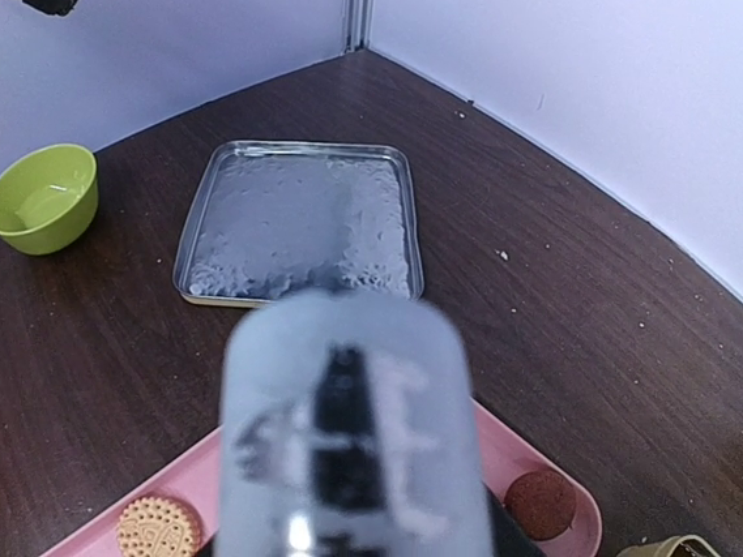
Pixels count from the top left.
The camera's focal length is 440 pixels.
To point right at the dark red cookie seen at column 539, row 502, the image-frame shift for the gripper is down.
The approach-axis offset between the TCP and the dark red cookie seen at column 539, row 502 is 7.1 cm.
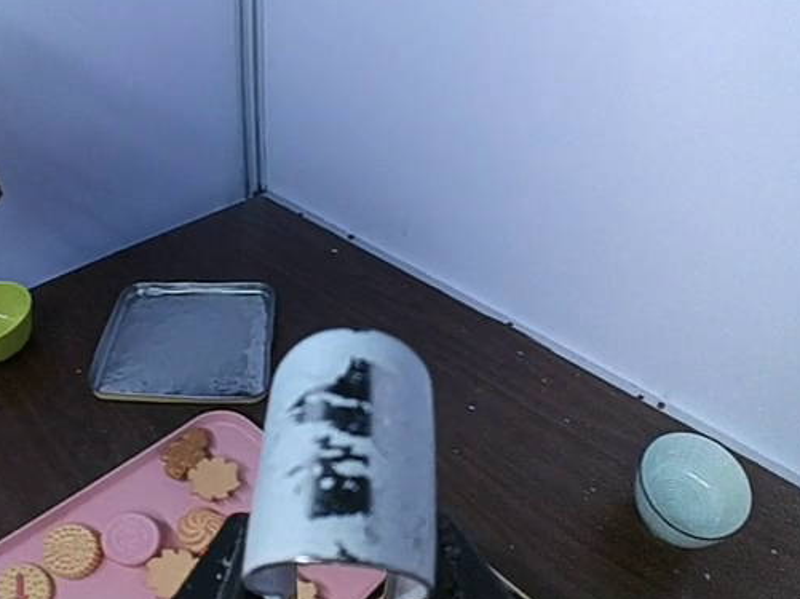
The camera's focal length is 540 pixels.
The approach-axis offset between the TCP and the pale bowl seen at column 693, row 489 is 19.0 cm.
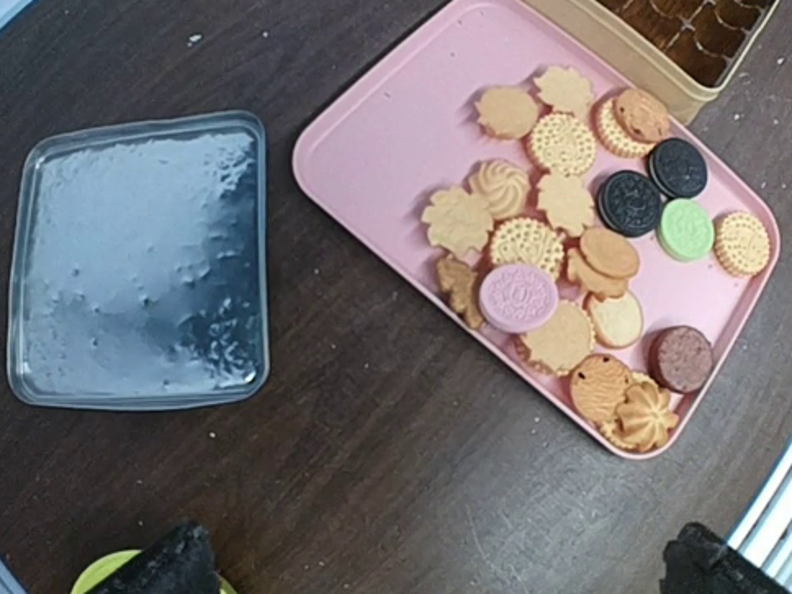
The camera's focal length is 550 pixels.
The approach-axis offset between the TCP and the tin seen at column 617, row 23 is 31.6 cm.
